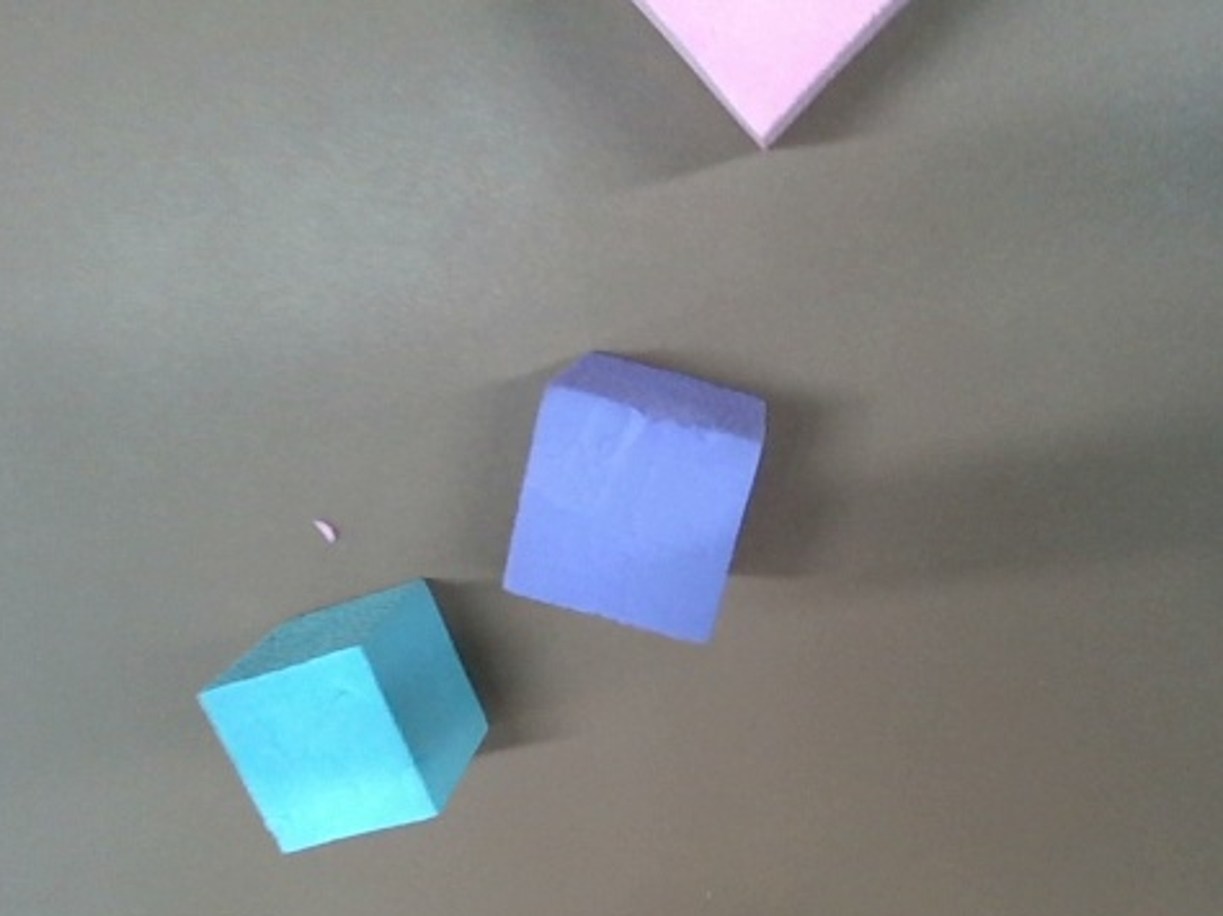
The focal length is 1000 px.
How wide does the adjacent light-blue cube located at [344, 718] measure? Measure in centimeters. 8.0 cm
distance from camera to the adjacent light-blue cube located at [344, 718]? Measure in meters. 0.305 m
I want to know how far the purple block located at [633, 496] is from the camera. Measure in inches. 10.5 in
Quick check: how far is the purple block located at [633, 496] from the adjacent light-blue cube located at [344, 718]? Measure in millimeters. 115 mm
